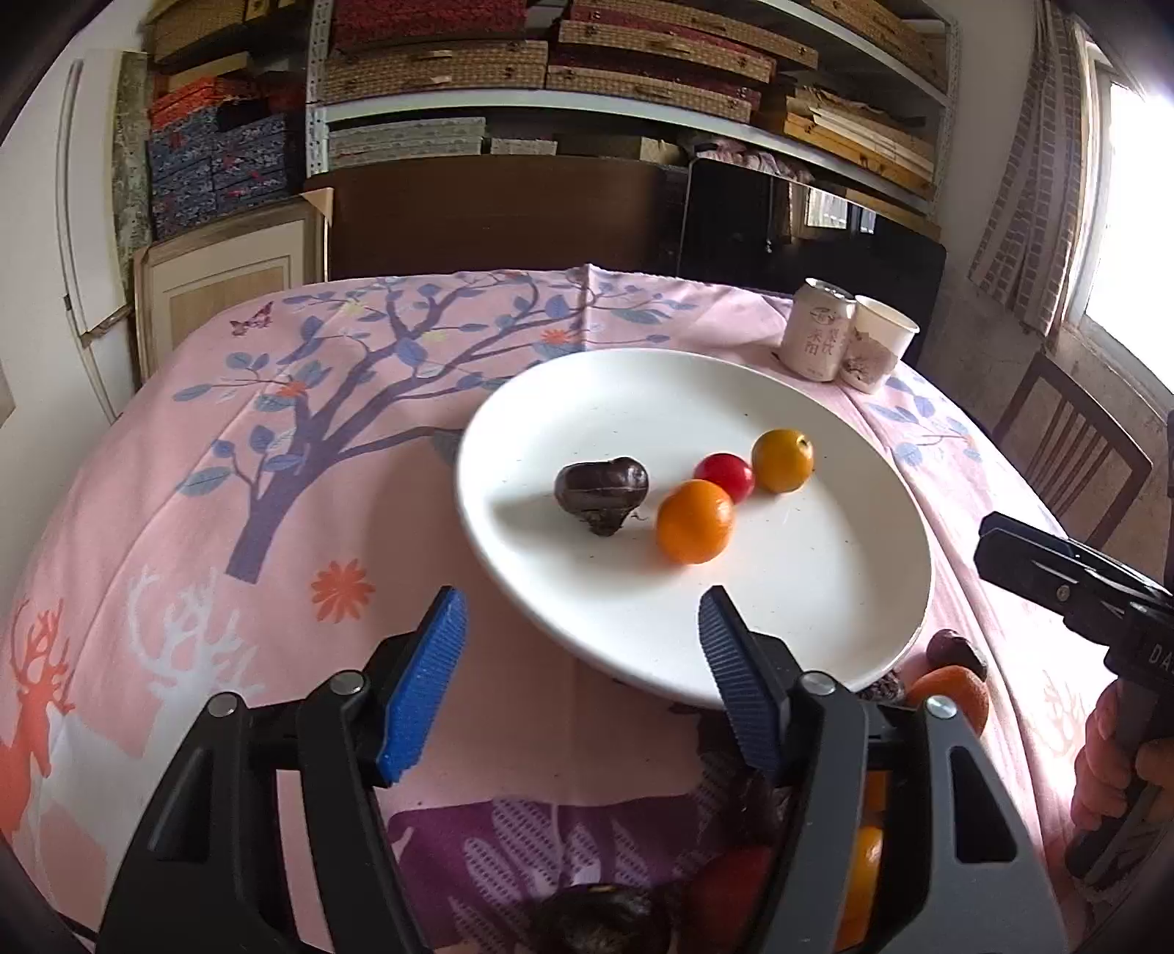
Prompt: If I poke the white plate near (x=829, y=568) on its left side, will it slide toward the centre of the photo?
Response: No

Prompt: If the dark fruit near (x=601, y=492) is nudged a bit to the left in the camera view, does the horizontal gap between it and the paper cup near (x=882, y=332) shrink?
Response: No

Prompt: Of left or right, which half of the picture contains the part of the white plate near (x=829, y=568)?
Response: Right

